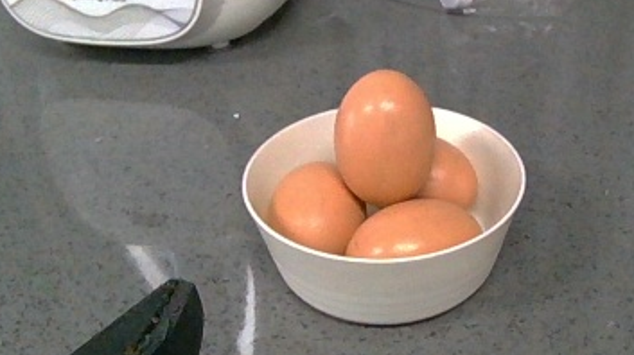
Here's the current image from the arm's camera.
(1) how far is the white bowl at (415, 287) in front of gripper along the direction its pointing
I need it in centimeters.
Solution: Depth-wise, along the approach, the white bowl at (415, 287) lies in front of the fingers by 12.8 centimetres.
(2) Looking at the image, how far left or right of the fingertips is the white bowl at (415, 287) (centimeters)?
Solution: The sideways correction needed to align the end effector with the white bowl at (415, 287) is 1.0 centimetres left.
